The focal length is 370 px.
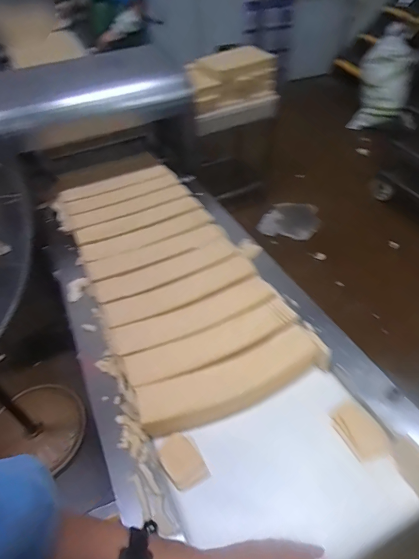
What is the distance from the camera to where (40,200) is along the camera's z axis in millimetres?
1407

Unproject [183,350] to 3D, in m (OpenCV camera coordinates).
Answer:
(-0.052, 0.142, 0.736)

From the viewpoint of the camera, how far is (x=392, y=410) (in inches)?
26.80

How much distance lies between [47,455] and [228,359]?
4.485ft

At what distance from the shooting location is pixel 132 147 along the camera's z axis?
4.705 ft

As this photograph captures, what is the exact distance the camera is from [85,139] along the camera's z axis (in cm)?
129.8

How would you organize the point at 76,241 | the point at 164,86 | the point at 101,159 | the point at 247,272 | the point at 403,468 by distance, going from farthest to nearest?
the point at 101,159 → the point at 164,86 → the point at 76,241 → the point at 247,272 → the point at 403,468

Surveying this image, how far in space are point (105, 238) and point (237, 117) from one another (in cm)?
136.5

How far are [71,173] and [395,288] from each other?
195.5 centimetres

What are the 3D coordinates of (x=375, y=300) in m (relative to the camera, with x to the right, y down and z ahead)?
(1.052, 0.136, 2.328)

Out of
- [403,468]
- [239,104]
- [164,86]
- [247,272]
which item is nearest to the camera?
[403,468]

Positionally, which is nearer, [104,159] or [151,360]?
[151,360]

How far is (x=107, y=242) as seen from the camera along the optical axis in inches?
40.77

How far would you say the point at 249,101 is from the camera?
2.021m

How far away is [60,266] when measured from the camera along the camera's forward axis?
1.531m

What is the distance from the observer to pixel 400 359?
2.061m

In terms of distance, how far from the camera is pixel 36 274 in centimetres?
158.5

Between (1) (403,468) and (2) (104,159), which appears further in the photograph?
(2) (104,159)

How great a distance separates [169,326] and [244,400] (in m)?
0.226

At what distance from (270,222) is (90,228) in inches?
66.16

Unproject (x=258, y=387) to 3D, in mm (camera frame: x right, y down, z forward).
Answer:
(91, 202, 689)

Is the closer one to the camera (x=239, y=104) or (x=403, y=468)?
(x=403, y=468)

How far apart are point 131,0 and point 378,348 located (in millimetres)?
2507
